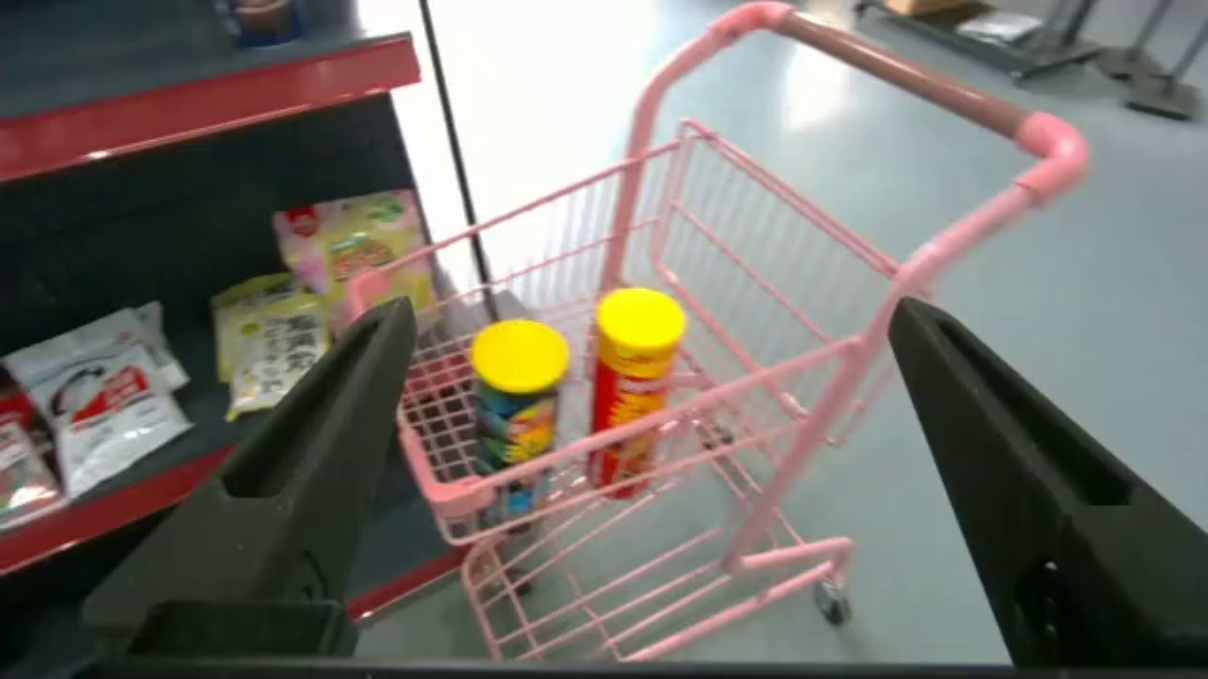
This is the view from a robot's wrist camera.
Q: A robot reported the cart as the less distant object compared with the yellow lid. Was that report accurate?
A: no
Q: Dragging both straight at the camera, does the cart reach it after the yellow lid?
A: yes
